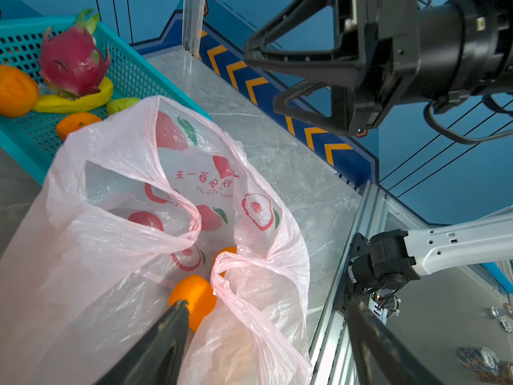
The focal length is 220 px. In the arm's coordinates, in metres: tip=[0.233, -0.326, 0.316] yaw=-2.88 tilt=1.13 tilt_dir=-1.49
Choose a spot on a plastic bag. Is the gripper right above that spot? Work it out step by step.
Plastic bag: pixel (57, 322)
Going straight down, the gripper lands at: (202, 342)
Offset right in the picture ≈ -0.104 m
Offset up in the picture ≈ 0.003 m
Picture right, in the arm's axes = (cos(yaw), sin(yaw)) = (cos(-2.88), sin(-2.88)) = (-0.966, -0.259)
Picture up, in the arm's axes = (-sin(yaw), cos(yaw)) = (0.259, -0.966)
Move = offset right × picture right + offset up × picture up = -0.104 × (-0.966, -0.259) + 0.003 × (0.259, -0.966) = (0.101, 0.024) m
New position = tip + move = (0.233, -0.326) + (0.101, 0.024) = (0.334, -0.302) m
Length of the move = √(0.101² + 0.024²) = 0.104 m
Lined up (within 0.02 m)? 0.104 ≥ 0.02, so no
